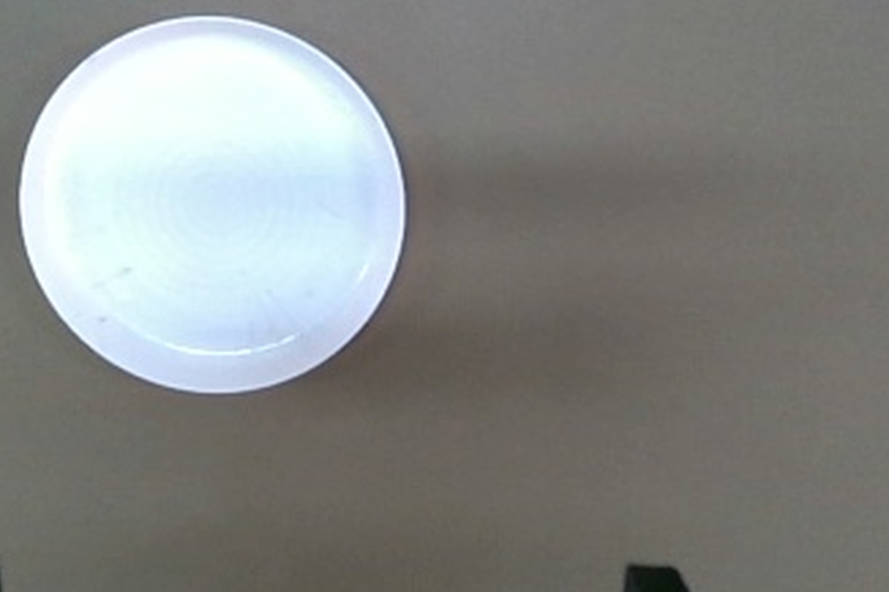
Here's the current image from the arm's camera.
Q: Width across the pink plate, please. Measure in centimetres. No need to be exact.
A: 19
